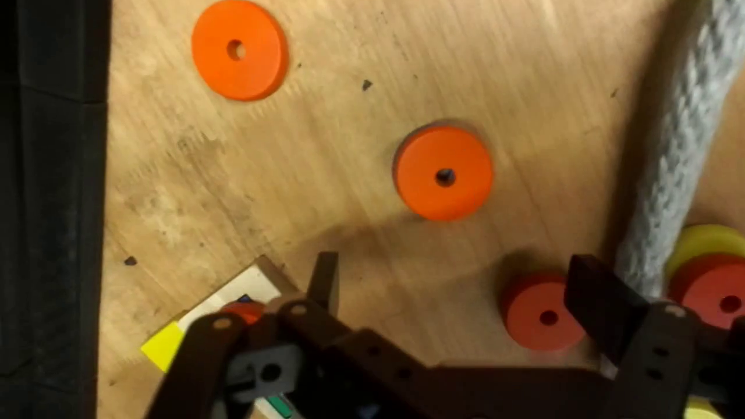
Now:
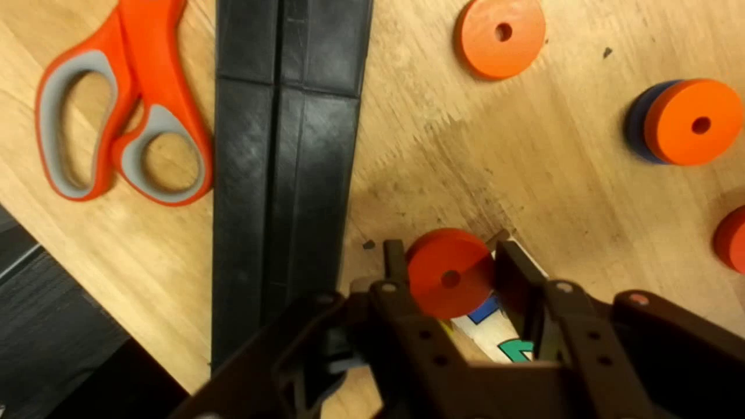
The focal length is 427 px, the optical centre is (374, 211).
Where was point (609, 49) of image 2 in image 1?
[368, 81]
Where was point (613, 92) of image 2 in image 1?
[377, 129]
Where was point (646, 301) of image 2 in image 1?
on the gripper
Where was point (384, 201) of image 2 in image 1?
[142, 216]
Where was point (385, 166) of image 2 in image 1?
[140, 180]
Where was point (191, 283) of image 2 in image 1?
out of view
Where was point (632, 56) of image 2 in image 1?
[395, 92]
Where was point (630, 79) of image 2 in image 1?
[393, 117]
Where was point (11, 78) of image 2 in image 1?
out of view
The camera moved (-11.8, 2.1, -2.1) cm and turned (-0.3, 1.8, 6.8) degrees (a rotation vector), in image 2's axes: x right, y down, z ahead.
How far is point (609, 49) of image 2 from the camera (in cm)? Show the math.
Same point in image 1: (368, 81)
Lens distortion: small
Without the rotation = (368, 81) rotated by (0.3, -1.8, -6.8) degrees = (339, 81)
Disparity in x = 339 − 609 = -270 px
Pixels from centre = 339 − 374 = -35 px
Depth = (focal length × move right − pixels from centre × move ahead) / disparity = (427 × (-11.8) − (-35) × (-2.1)) / (-270) = (-5038.6 − 73.5) / (-270) = -5112.1 / (-270) = 18.9 cm
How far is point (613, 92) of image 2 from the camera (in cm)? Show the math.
Same point in image 1: (377, 129)
Lens distortion: small
Without the rotation = (377, 129) rotated by (0.3, -1.8, -6.8) degrees = (354, 128)
Disparity in x = 354 − 613 = -259 px
Pixels from centre = 354 − 374 = -20 px
Depth = (focal length × move right − pixels from centre × move ahead) / disparity = (427 × (-11.8) − (-20) × (-2.1)) / (-259) = (-5038.6 − 42) / (-259) = -5080.6 / (-259) = 19.6 cm
